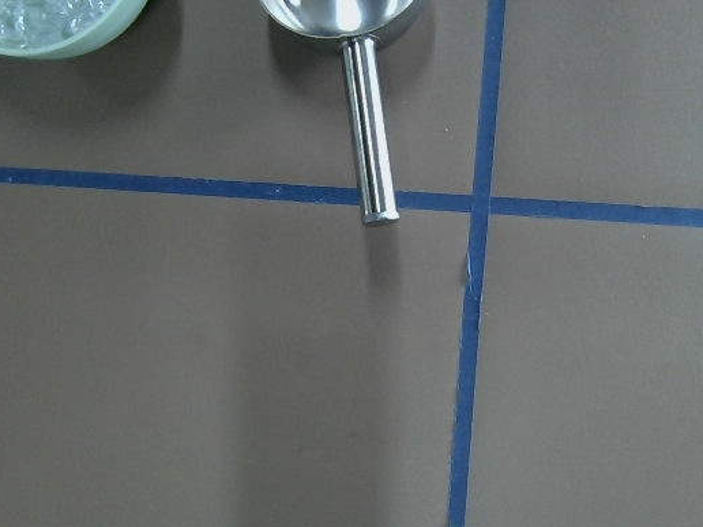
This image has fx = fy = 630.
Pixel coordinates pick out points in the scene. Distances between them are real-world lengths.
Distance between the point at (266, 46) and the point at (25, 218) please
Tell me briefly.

My estimate is 182 mm.

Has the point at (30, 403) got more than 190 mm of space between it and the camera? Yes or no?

yes

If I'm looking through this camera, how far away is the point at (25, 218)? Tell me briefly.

About 397 mm from the camera.

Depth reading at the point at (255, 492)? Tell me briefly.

It's 377 mm away.

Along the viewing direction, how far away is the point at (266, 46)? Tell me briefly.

It's about 374 mm away.

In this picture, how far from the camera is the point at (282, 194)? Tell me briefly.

Approximately 373 mm.

